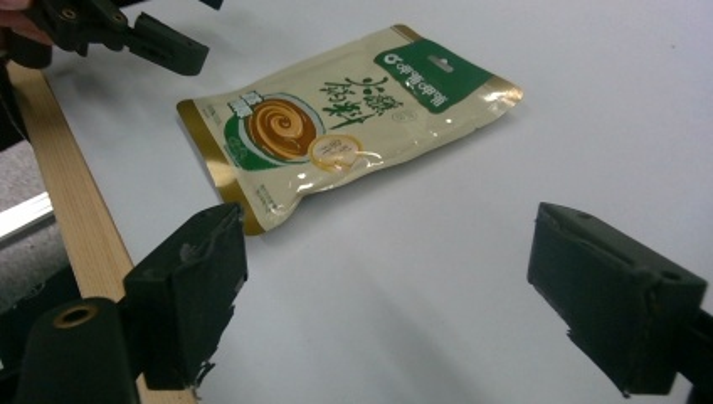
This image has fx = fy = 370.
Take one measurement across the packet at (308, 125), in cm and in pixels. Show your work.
Real size: about 18.1 cm
Edge pixels: (210, 173), (456, 54)
Size in the image = sqrt((456 - 210)^2 + (173 - 54)^2) = 273 px
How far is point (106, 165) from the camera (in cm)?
22.2
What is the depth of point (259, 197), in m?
0.190
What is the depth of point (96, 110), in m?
0.251
